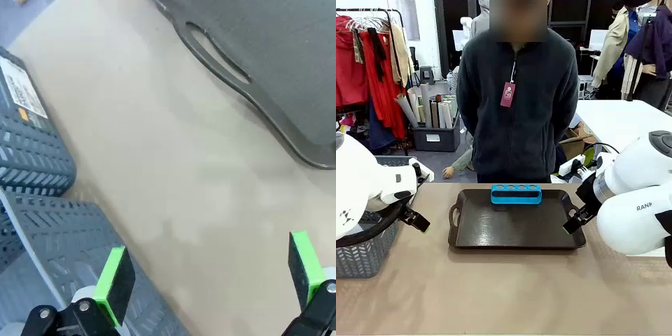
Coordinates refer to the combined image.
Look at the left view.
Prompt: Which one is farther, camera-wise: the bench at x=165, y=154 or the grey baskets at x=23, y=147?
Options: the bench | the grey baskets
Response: the bench

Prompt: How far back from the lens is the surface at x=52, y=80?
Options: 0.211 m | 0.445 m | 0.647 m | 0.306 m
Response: 0.306 m

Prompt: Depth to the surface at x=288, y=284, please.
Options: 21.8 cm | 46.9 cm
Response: 21.8 cm

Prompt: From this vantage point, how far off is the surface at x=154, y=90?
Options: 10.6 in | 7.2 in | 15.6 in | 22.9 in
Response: 10.6 in

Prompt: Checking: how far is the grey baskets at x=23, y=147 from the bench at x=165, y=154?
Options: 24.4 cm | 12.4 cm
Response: 12.4 cm

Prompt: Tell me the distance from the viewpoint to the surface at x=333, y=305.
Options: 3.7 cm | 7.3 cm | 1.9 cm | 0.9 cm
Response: 7.3 cm

